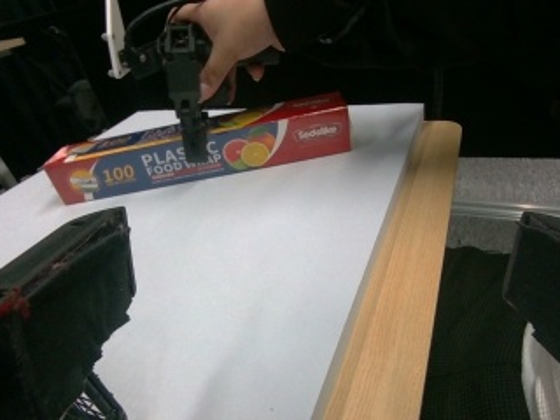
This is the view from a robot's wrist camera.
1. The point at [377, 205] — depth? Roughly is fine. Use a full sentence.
From where the picture was taken, the point at [377, 205] is about 34 centimeters away.
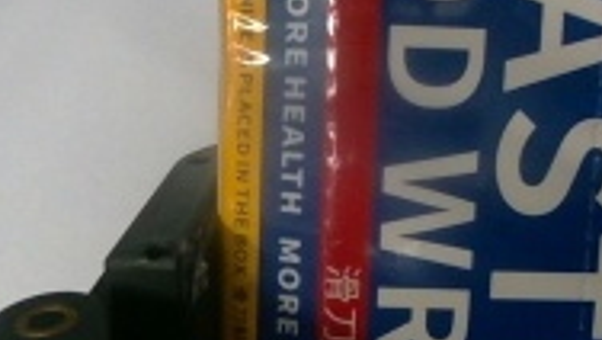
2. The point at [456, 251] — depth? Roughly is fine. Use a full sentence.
From where the picture was taken, the point at [456, 251] is about 7 centimeters away.
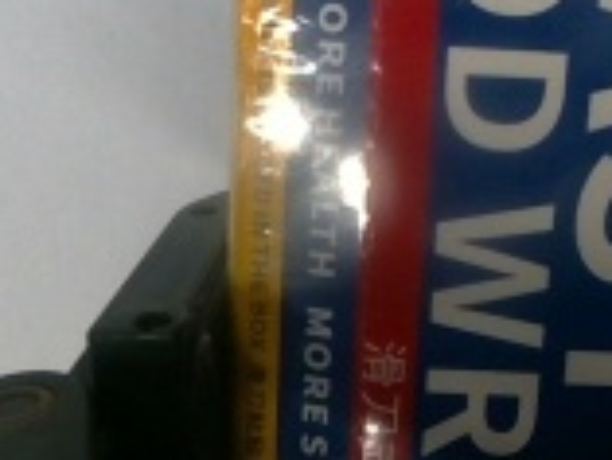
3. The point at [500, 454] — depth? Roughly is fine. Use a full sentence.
From where the picture was taken, the point at [500, 454] is about 6 centimeters away.
